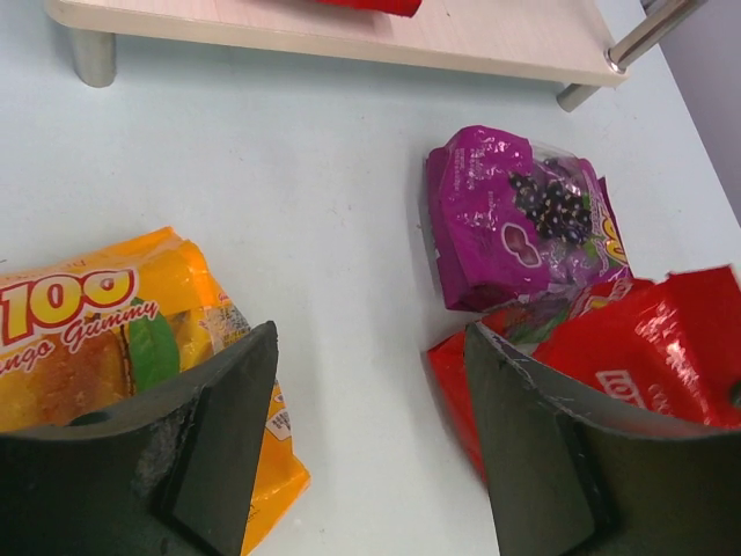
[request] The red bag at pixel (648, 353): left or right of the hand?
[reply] right
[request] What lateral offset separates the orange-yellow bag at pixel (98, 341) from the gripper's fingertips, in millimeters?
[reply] left 100 millimeters
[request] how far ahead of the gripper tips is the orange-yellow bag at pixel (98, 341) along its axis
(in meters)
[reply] ~0.007 meters
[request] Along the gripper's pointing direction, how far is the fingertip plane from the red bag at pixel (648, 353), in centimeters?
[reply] ~2.1 centimeters
